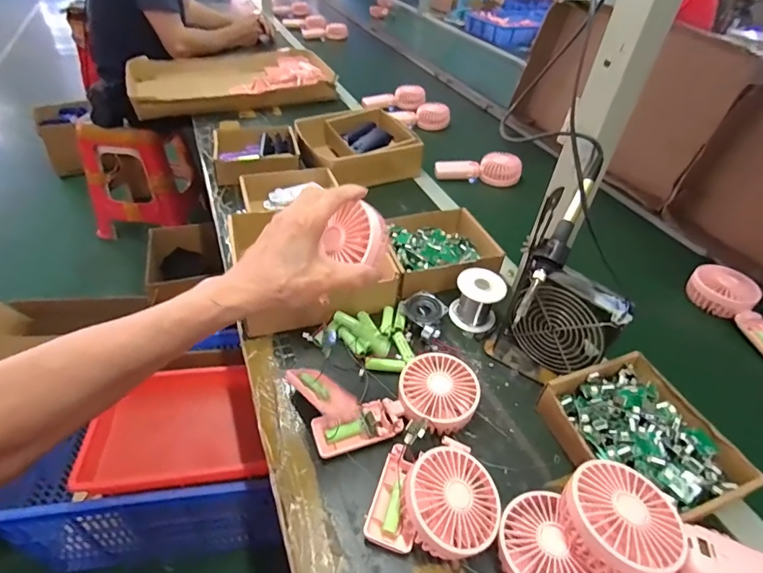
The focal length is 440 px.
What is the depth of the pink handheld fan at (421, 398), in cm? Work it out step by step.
Edge pixels: (310, 425), (481, 389)
Physical span across the line of sight ≈ 19.5 cm
Apparent span = sqrt((481 - 310)^2 + (425 - 389)^2) = 175 px
Distance from the camera = focal length * physical span / apparent span = 440 * 19.5 / 175 = 49.0 cm
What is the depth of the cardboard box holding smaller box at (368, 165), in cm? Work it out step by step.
Edge pixels: (303, 157), (420, 139)
Physical span across the line of sight ≈ 25.1 cm
Apparent span = sqrt((420 - 303)^2 + (157 - 139)^2) = 118 px
Distance from the camera = focal length * physical span / apparent span = 440 * 25.1 / 118 = 93.6 cm
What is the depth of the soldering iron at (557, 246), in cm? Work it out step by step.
Edge pixels: (582, 170), (517, 325)
Physical span across the line of sight ≈ 17.8 cm
Apparent span = sqrt((582 - 517)^2 + (325 - 170)^2) = 168 px
Distance from the camera = focal length * physical span / apparent span = 440 * 17.8 / 168 = 46.6 cm
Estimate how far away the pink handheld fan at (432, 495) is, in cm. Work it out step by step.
Edge pixels: (378, 480), (500, 520)
Physical span across the line of sight ≈ 12.1 cm
Apparent span = sqrt((500 - 378)^2 + (520 - 480)^2) = 128 px
Distance from the camera = focal length * physical span / apparent span = 440 * 12.1 / 128 = 41.6 cm
